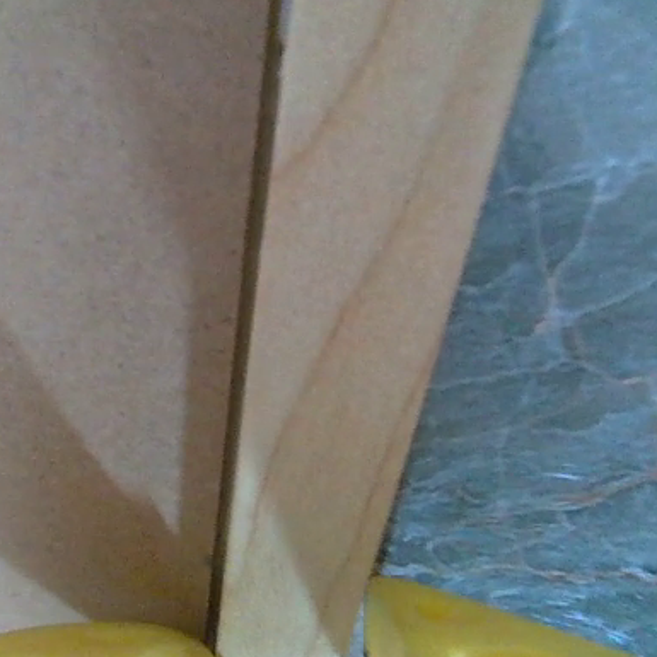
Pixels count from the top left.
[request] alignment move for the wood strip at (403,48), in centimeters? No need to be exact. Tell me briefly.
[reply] 1 centimeter right and 7 centimeters up, roughly.
